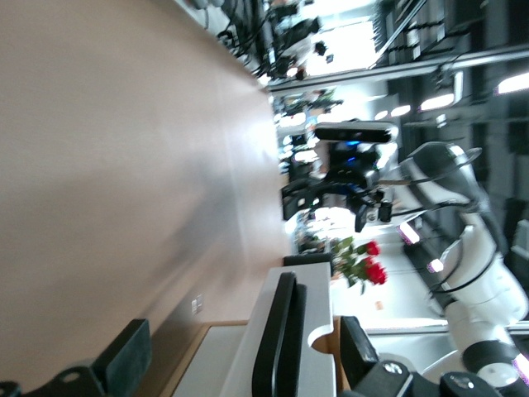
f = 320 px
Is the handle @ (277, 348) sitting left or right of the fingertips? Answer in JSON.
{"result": "right"}
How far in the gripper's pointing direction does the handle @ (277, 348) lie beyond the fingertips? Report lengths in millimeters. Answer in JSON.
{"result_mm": 68}
